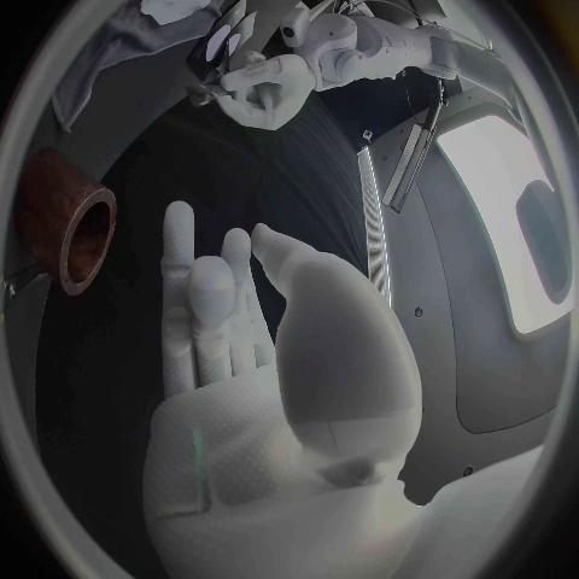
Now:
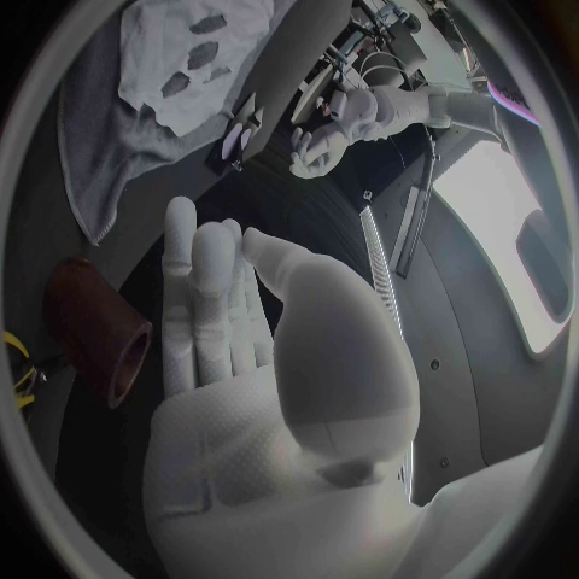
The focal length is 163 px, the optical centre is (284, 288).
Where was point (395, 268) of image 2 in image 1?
[388, 199]
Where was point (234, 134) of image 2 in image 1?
[221, 36]
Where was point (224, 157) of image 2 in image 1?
[209, 59]
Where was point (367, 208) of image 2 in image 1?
[365, 148]
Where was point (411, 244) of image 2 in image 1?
[408, 177]
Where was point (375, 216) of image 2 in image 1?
[372, 156]
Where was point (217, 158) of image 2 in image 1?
[200, 58]
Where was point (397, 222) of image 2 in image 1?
[395, 166]
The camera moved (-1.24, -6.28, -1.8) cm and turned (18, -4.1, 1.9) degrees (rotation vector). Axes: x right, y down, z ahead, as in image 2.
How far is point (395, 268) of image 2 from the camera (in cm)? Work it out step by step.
In image 1: (388, 199)
Lens distortion: too large to triangulate
Estimated depth ≈ 65.7 cm
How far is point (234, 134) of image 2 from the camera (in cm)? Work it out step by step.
In image 1: (221, 36)
Lens distortion: too large to triangulate
Estimated depth ≈ 32.7 cm
